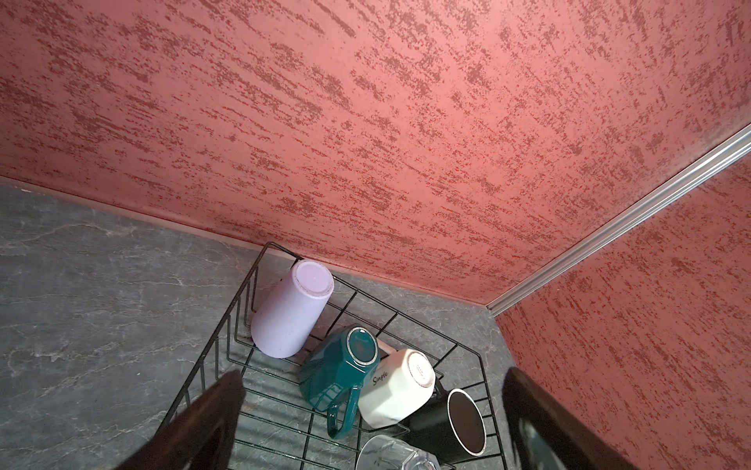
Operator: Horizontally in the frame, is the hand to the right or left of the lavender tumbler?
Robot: right
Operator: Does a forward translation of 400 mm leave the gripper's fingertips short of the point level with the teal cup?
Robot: No
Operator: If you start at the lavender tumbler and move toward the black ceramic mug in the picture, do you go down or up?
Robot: down
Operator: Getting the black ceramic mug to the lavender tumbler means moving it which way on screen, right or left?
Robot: left
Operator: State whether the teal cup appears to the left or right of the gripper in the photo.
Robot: left
